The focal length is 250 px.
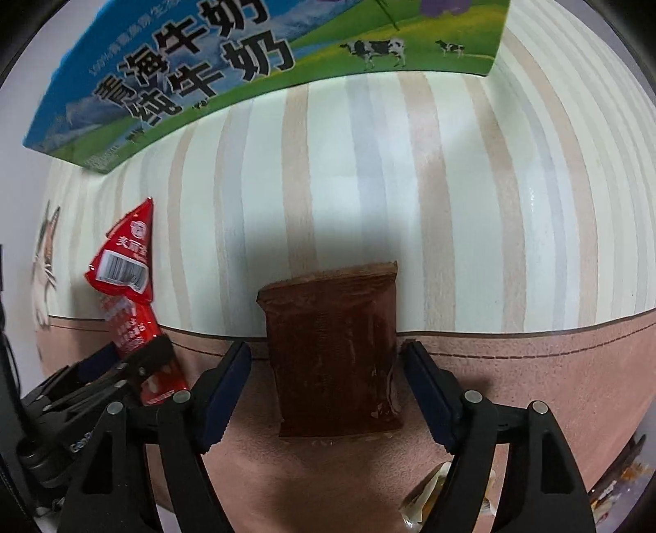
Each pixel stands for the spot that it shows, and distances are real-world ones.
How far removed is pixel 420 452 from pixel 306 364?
7.9cm

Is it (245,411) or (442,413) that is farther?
(245,411)

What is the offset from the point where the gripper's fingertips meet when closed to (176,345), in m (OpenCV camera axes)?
(-0.094, 0.006, 0.004)

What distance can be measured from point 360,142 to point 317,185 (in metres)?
0.029

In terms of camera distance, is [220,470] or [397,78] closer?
[397,78]

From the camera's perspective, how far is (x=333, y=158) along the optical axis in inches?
4.20

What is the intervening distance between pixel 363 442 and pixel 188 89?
0.209 metres

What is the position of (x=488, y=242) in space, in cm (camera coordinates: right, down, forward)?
(6.8, -1.5, 9.0)

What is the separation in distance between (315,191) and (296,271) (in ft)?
0.121

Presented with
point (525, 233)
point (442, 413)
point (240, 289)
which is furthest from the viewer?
point (240, 289)

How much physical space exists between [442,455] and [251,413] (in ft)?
0.350

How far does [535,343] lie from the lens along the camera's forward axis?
0.085m

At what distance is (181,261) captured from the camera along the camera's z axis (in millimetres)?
129

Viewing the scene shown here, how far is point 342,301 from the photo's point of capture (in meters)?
0.091

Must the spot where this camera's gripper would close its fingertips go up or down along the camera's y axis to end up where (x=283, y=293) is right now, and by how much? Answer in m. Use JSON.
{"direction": "up", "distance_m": 0.030}

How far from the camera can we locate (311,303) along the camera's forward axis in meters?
0.093

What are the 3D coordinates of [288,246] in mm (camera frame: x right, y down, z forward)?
(-18, -14, 114)

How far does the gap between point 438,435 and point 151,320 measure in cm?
16.7

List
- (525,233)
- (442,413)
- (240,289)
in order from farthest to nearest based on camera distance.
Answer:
(240,289), (525,233), (442,413)

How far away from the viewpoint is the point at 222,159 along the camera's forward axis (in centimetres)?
12.1

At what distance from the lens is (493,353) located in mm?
91

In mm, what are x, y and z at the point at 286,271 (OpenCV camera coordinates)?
(-18, -3, 114)

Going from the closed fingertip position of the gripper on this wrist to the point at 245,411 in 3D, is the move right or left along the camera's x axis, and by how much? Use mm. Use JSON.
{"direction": "left", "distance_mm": 47}

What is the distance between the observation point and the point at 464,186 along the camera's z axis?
0.300 feet

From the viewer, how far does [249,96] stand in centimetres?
11.2

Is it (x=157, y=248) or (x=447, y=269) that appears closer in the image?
(x=447, y=269)

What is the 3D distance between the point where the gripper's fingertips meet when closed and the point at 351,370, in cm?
3.8
